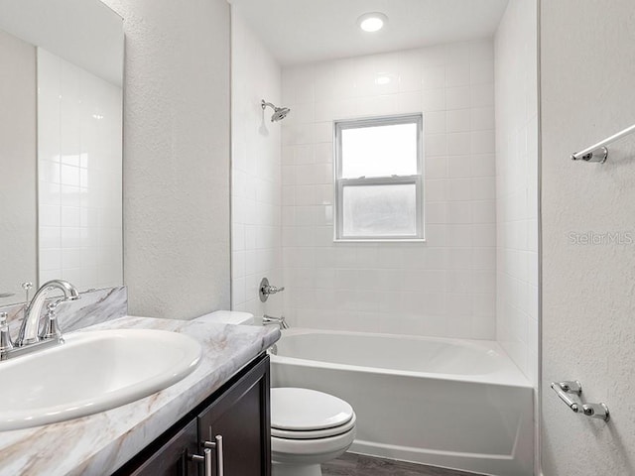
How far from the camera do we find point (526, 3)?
5.90ft

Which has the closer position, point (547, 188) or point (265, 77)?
point (547, 188)

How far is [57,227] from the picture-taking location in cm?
112

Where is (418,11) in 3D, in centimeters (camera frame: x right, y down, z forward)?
(61, -138, 220)

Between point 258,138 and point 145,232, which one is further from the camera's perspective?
point 258,138

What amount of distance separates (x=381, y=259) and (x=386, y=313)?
1.35 ft

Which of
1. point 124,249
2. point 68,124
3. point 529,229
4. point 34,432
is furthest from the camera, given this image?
point 529,229

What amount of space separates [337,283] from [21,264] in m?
2.07

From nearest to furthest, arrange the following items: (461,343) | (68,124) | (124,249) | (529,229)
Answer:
(68,124)
(124,249)
(529,229)
(461,343)

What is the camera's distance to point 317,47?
8.55 feet

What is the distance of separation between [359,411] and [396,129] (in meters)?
1.99

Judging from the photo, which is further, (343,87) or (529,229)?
(343,87)

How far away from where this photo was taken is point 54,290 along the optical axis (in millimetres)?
1102

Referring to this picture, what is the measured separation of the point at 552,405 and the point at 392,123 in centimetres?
205

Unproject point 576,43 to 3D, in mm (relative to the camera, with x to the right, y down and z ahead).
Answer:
(885, -665, 1229)

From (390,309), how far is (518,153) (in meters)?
1.35

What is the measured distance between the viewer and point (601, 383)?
108 cm

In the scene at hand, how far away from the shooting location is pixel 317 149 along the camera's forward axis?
2.83 meters

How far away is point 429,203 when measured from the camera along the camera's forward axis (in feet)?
8.57

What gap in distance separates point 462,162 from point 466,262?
0.71 m

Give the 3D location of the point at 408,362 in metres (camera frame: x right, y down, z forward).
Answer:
(0.65, 0.89, 2.56)

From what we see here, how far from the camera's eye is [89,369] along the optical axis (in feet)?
3.08

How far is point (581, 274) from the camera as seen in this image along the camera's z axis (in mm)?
1222
